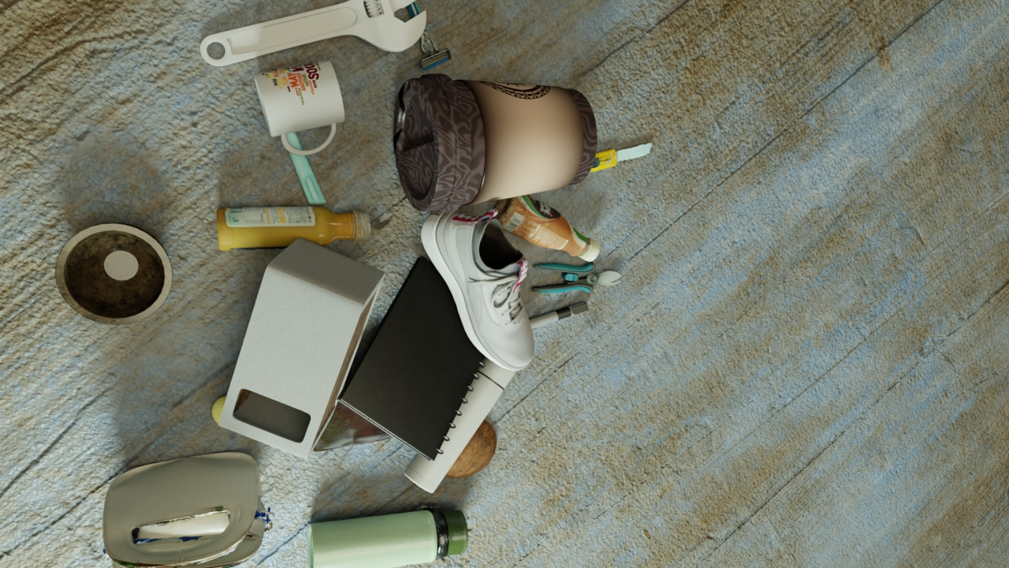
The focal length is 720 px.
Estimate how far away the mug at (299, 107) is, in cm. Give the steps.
Opposite edges: (293, 66), (313, 154)
Real size parallel to the image plane ≈ 10.9 cm
Size in pixels = √((313 - 293)² + (154 - 66)²) = 90 px
Depth = focal length · real size / size in pixels = 720 · 10.9 / 90 = 87.2 cm
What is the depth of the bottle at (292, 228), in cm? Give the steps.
Opposite edges: (216, 229), (371, 224)
Real size parallel to the image plane ≈ 19.8 cm
Size in pixels = √((371 - 216)² + (229 - 224)²) = 155 px
Depth = focal length · real size / size in pixels = 720 · 19.8 / 155 = 92.0 cm
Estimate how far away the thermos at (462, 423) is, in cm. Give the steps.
Opposite edges: (501, 368), (416, 485)
Real size parallel to the image plane ≈ 21.2 cm
Size in pixels = √((501 - 416)² + (485 - 368)²) = 145 px
Depth = focal length · real size / size in pixels = 720 · 21.2 / 145 = 105.3 cm
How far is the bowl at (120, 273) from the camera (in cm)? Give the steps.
Opposite edges: (55, 273), (171, 273)
Real size parallel to the image plane ≈ 13.9 cm
Size in pixels = 171 - 55 = 116 px
Depth = focal length · real size / size in pixels = 720 · 13.9 / 116 = 86.3 cm
